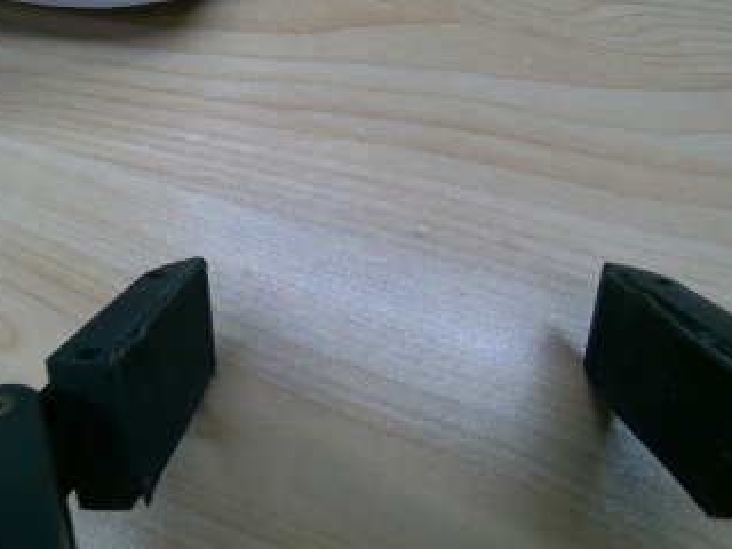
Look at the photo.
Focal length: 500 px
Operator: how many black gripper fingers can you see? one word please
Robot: two
Operator: Work out how far the table near (424,172) is from the camera's viewpoint. (in mm)
Robot: approx. 125 mm
Operator: What's the camera's distance to the point at (387,56)? (in mm)
Robot: approx. 145 mm
Operator: What's the as-the-crow-flies distance from the point at (577,300) to the table near (424,172)? (in mm)
Robot: approx. 47 mm
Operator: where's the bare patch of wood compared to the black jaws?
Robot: the bare patch of wood is between the two black jaws.
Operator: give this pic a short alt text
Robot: open black gripper above pale wood surface
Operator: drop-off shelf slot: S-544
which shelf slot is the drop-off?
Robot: slot S-544
